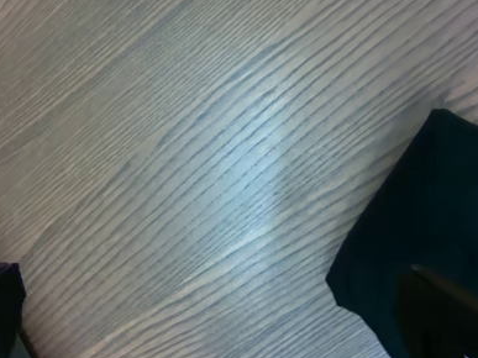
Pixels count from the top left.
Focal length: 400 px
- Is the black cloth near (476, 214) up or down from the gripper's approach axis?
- The gripper should go down.
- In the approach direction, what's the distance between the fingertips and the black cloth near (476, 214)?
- It's 16.2 centimeters.
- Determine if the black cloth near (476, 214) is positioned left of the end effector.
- No
